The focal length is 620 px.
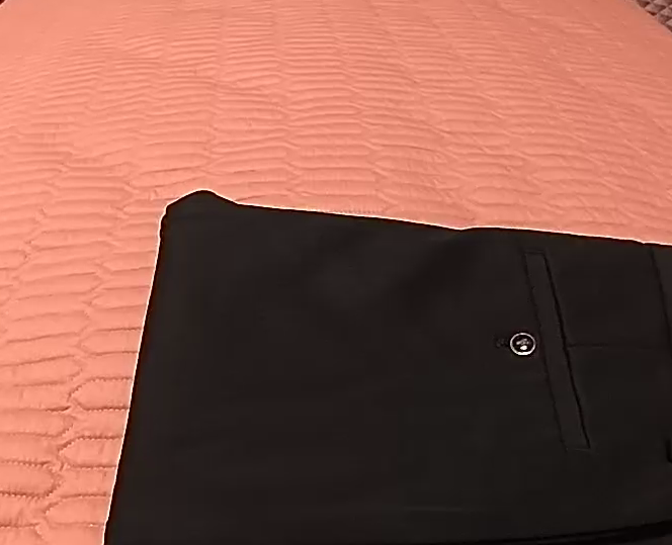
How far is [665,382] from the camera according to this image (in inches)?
12.28

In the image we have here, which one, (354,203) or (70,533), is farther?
(354,203)

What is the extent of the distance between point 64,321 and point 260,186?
17.6cm

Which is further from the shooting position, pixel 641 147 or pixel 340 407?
pixel 641 147

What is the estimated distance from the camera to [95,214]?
446mm

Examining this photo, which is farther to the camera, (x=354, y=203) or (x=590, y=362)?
(x=354, y=203)

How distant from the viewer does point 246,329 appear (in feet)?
1.09

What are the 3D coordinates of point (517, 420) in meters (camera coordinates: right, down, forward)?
(0.091, 0.067, 0.293)

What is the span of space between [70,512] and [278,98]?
42.3cm

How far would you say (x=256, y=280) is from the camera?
1.168 feet

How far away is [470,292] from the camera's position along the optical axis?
1.159 ft

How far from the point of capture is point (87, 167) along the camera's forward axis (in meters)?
0.50

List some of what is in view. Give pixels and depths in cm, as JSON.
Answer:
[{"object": "folded black fabric pants", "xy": [427, 413], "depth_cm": 29.5}]

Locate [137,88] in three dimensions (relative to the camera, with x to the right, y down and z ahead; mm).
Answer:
(-193, -198, 608)

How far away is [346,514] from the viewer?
0.838 feet

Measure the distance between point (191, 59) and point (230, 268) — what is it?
1.278 feet

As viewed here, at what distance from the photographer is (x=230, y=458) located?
0.28 m

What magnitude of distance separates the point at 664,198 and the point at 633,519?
0.32 metres
